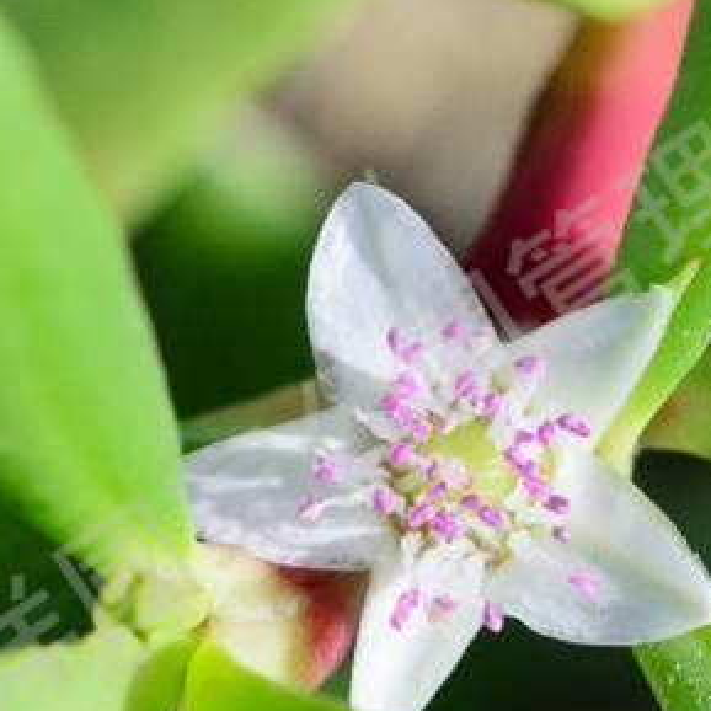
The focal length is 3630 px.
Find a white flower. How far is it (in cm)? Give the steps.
Location: (453, 466)
Edge pixels: (311, 274), (631, 643)
Size in pixels = √((631 − 311)² + (643 − 274)²) = 488 px
Physical size ≈ 1.1 cm
Distance from the camera = focal length × physical size / size in pixels = 3630 × 1.1 / 488 = 8.2 cm
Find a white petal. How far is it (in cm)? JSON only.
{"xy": [606, 569], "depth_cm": 7.9}
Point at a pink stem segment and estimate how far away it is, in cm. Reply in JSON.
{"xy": [581, 166], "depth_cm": 9.2}
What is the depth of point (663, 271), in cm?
8.1
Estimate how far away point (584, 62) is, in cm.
9.3
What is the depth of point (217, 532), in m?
0.079
